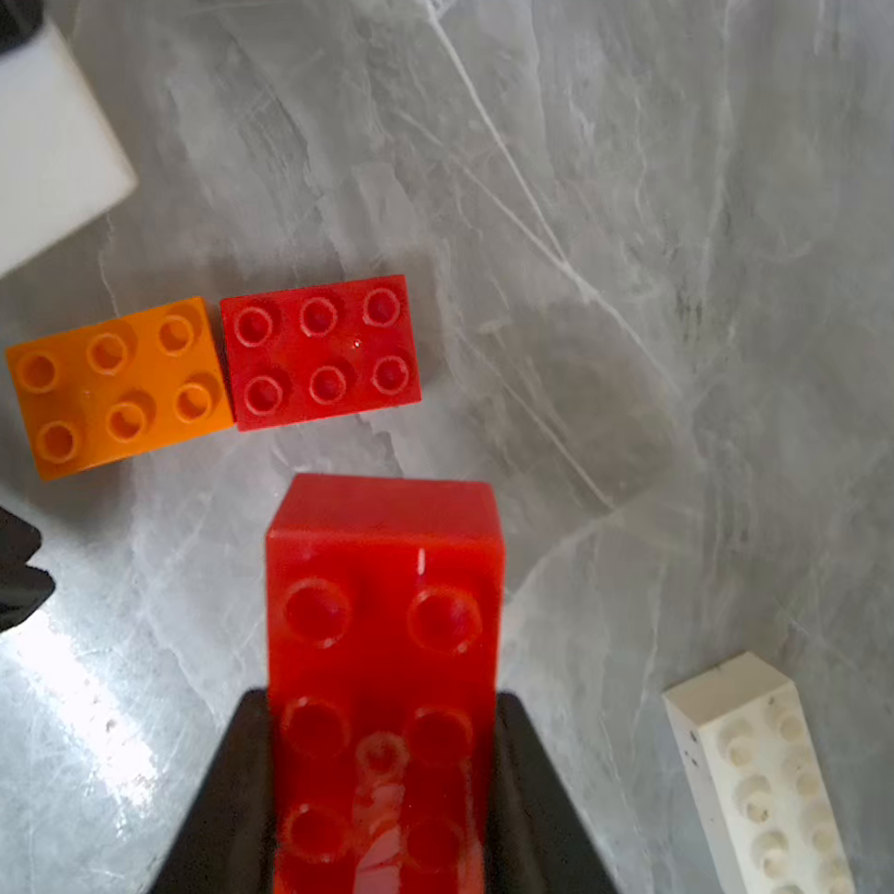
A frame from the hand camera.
Q: How long is the orange brick located at [124, 383], measured along its longest visible side? I need it in inches. Format: JSON
A: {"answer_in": 1.8}
